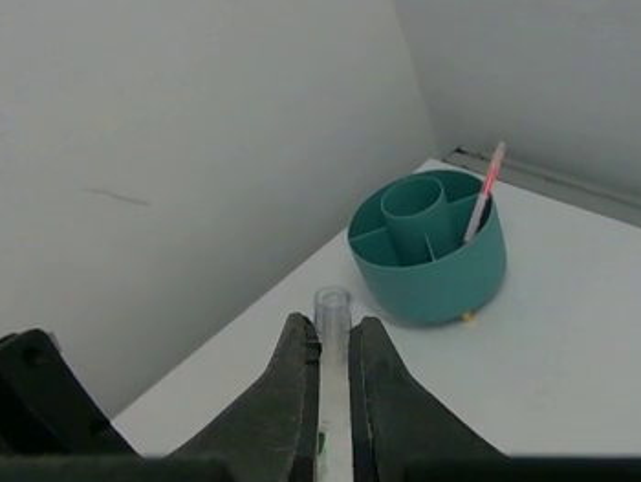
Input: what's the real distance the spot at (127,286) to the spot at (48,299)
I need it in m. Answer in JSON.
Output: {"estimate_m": 0.088}
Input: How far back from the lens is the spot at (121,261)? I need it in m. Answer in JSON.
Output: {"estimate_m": 0.829}
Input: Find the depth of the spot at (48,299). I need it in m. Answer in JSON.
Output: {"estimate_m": 0.793}
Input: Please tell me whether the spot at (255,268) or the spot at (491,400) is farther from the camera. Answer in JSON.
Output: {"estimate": "spot at (255,268)"}
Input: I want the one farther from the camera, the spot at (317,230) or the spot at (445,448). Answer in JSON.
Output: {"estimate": "spot at (317,230)"}
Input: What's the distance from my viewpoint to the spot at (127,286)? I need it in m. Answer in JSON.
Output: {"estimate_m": 0.842}
